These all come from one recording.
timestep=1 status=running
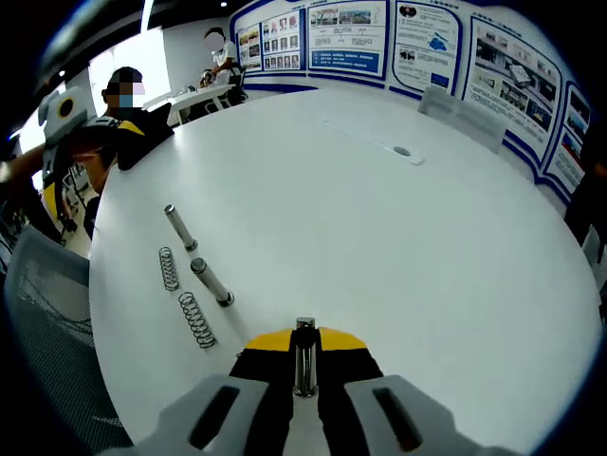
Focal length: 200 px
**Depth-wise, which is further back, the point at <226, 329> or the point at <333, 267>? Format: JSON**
{"result": "point at <333, 267>"}

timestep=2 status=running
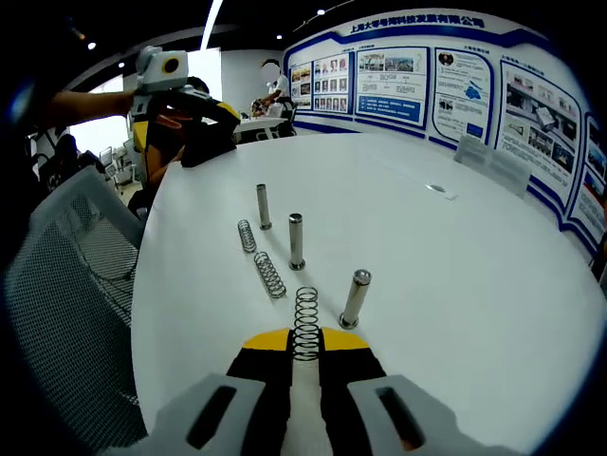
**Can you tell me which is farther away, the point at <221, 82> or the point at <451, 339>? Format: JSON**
{"result": "point at <221, 82>"}

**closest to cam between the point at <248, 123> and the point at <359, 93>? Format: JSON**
{"result": "point at <248, 123>"}

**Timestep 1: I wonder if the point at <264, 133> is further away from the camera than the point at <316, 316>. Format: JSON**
{"result": true}

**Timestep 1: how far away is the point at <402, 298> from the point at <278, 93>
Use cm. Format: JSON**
{"result_cm": 364.4}

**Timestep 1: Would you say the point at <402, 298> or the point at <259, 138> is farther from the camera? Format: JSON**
{"result": "point at <259, 138>"}

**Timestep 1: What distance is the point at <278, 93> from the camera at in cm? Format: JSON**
{"result_cm": 277.6}

